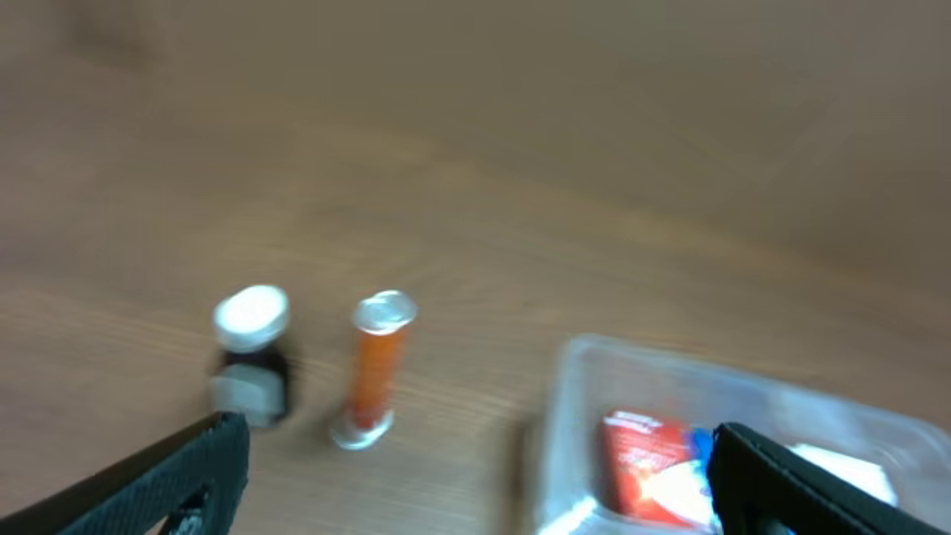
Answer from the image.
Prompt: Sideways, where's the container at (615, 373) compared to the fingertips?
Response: Around 10.4 centimetres right.

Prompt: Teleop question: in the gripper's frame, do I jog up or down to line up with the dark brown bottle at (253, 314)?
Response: The gripper should go down.

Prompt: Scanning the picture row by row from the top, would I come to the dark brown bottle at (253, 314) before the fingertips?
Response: Yes.

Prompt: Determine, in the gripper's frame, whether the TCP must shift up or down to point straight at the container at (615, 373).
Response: It's down in the gripper's frame.

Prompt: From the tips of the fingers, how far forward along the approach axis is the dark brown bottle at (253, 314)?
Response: About 17.0 centimetres, forward only.

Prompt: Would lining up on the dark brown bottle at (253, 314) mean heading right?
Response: no

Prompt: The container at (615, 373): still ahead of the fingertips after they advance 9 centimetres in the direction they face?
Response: yes

